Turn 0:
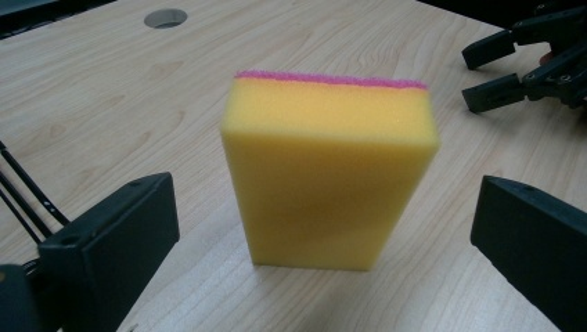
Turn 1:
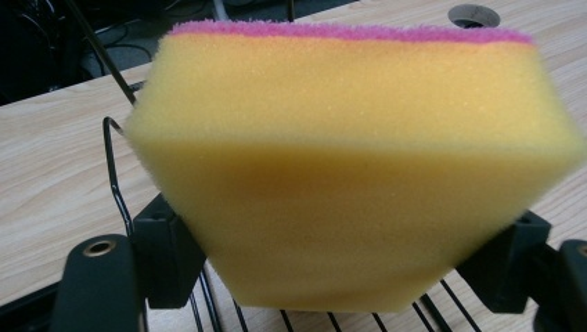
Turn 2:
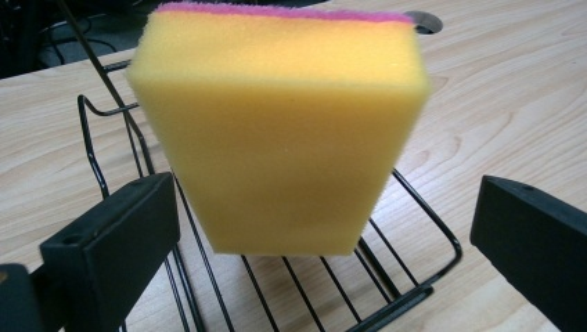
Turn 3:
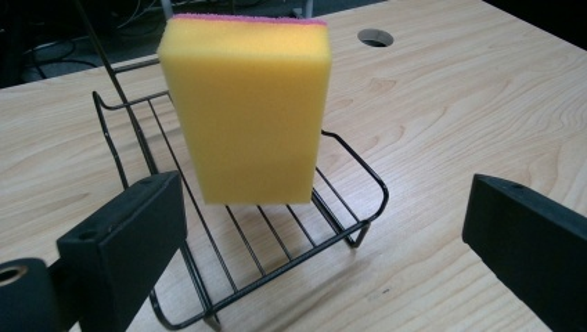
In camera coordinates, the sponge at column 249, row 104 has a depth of 13.5cm.
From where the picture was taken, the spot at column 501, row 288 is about 20.8cm away.
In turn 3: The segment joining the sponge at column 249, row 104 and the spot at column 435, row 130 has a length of 23.4cm.
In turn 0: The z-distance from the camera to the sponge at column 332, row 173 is 10.5cm.
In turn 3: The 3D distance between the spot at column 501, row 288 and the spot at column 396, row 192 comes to 9.7cm.
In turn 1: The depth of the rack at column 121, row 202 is 14.5cm.
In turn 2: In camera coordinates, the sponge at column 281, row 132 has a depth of 7.9cm.
